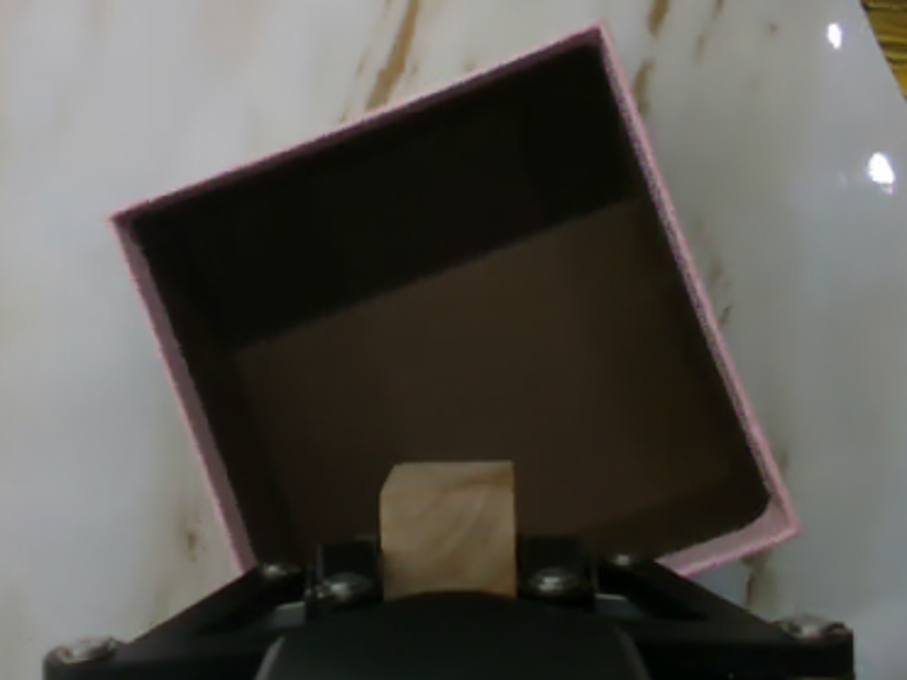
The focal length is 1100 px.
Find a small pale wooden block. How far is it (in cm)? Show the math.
Pixel: (448, 502)
Endpoints: (382, 531), (514, 528)
Apparent span = sqrt((514 - 382)^2 + (531 - 528)^2) = 132 px
Physical span ≈ 1.7 cm
Distance from the camera = focal length * physical span / apparent span = 1100 * 1.7 / 132 = 14.2 cm
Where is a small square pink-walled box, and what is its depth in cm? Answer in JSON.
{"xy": [426, 297], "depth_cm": 36.1}
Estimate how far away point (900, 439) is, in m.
0.36
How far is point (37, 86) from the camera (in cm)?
36.6
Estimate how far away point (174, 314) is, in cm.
31.4
